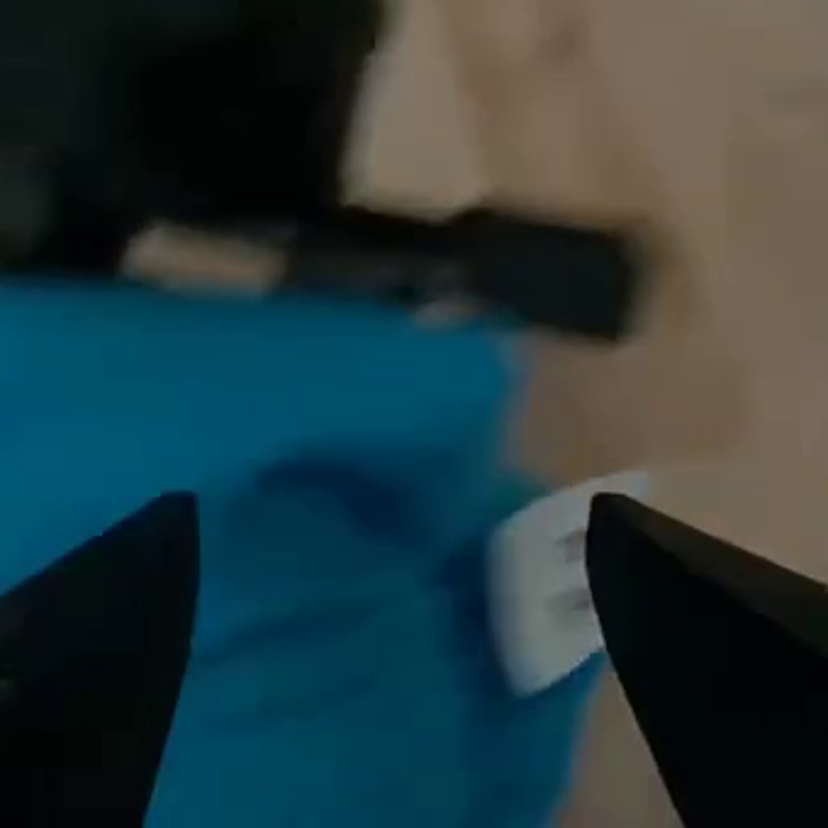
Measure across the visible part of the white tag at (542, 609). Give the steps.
Real size ≈ 5.2 cm
Edges: (520, 693), (576, 486)
Size in the image = sqrt((576 - 520)^2 + (693 - 486)^2) = 214 px
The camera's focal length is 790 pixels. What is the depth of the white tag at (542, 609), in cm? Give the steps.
Depth = focal length * real size / size in the image = 790 * 5.2 / 214 = 19.2 cm
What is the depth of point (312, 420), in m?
0.128
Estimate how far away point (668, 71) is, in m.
0.283
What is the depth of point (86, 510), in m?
0.131
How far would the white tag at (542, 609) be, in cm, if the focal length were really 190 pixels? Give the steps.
Depth = focal length * real size / size in the image = 190 * 5.2 / 214 = 4.6 cm
